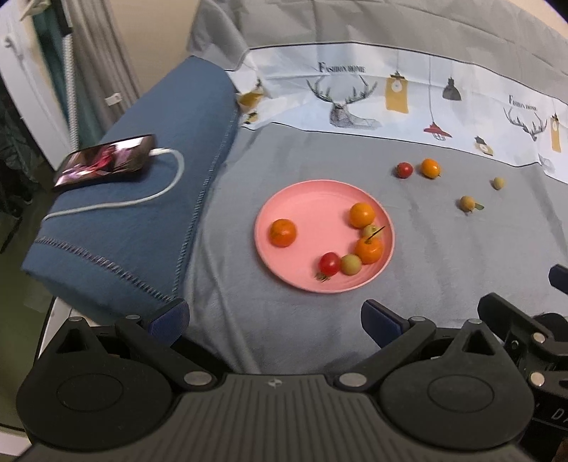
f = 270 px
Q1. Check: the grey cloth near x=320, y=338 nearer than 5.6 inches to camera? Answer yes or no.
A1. no

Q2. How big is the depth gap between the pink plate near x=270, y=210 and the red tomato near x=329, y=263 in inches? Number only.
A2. 2.8

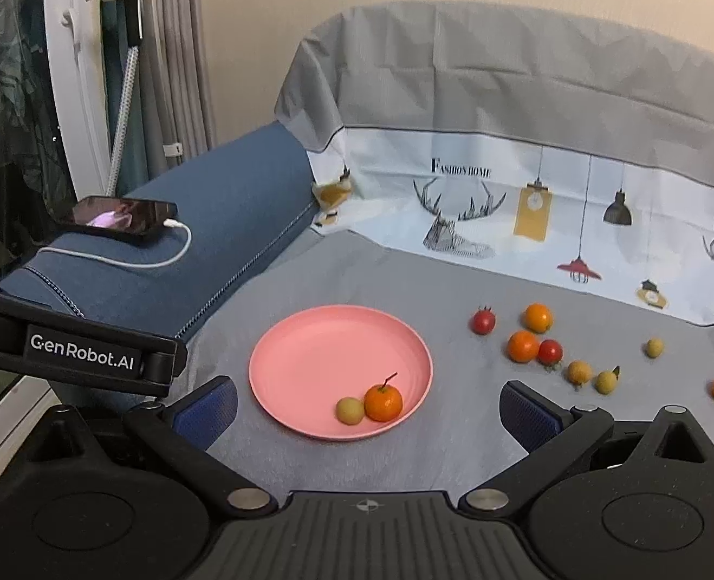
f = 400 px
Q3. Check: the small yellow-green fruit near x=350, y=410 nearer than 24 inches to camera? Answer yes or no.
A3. yes

